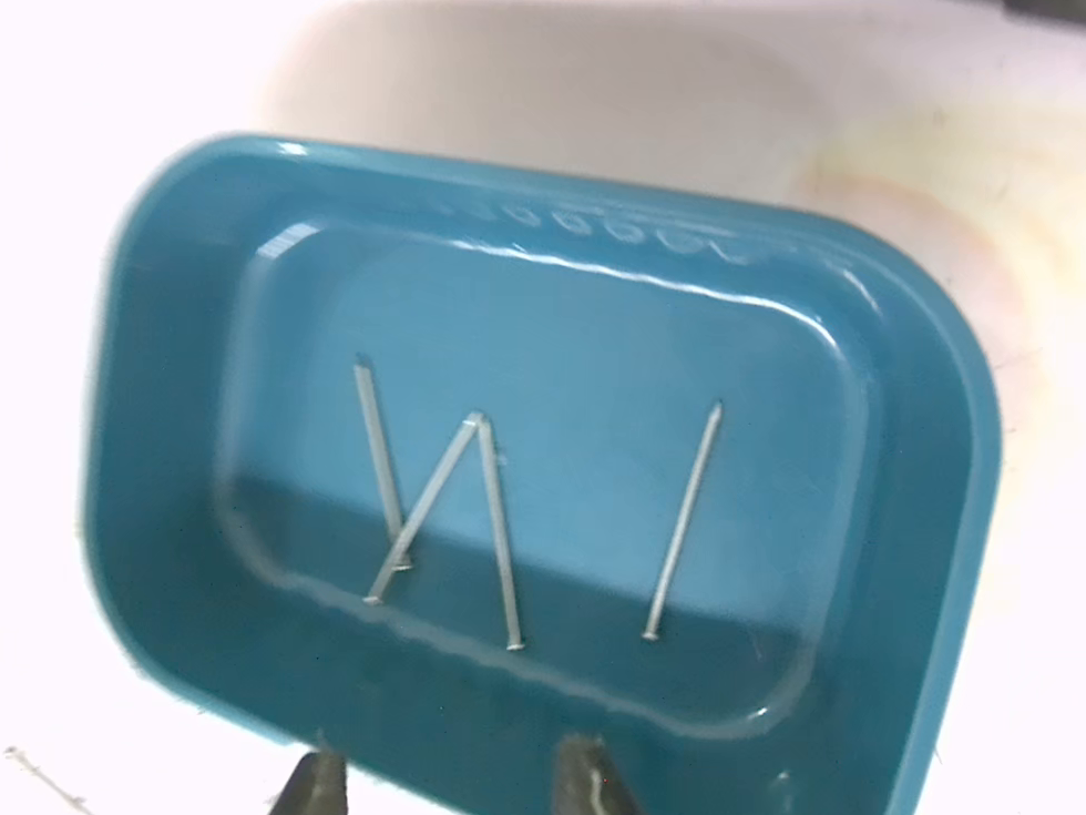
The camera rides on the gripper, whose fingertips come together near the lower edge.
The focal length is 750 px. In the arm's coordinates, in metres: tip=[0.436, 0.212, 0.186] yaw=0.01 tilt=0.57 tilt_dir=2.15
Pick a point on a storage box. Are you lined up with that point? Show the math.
Storage box: pixel (928, 520)
Spot straight below the gripper: (608, 531)
Error right in the image ≈ 0.080 m
Error up in the image ≈ 0.018 m
Image right, in the arm's axes = (cos(yaw), sin(yaw)) = (cos(0.01), sin(0.01)) = (1.000, 0.010)
Image up, in the arm's axes = (-sin(yaw), cos(yaw)) = (-0.010, 1.000)
Move = error right × image right + error up × image up = 0.080 × (1.000, 0.010) + 0.018 × (-0.010, 1.000) = (0.080, 0.019) m
Target = tip + move = (0.436, 0.212) + (0.080, 0.019) = (0.516, 0.231) m
Length of the move = √(0.080² + 0.019²) = 0.082 m
Lined up (within 0.02 m)? 0.082 ≥ 0.02, so no
